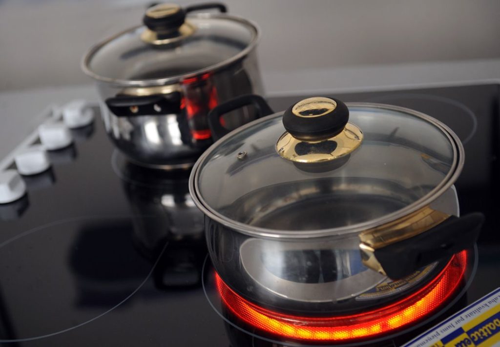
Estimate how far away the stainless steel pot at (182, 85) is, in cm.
129.1
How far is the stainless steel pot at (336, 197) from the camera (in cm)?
108.2
